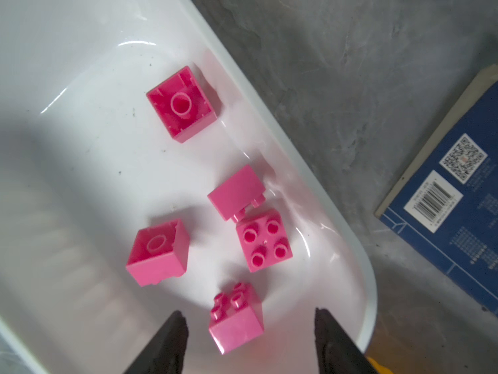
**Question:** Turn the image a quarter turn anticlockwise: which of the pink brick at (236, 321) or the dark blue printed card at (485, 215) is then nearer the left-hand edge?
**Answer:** the dark blue printed card

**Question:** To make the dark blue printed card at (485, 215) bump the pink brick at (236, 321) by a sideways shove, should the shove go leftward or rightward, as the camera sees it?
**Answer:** leftward

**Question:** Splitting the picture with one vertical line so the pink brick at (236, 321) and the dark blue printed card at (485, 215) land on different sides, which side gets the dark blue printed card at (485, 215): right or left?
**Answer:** right

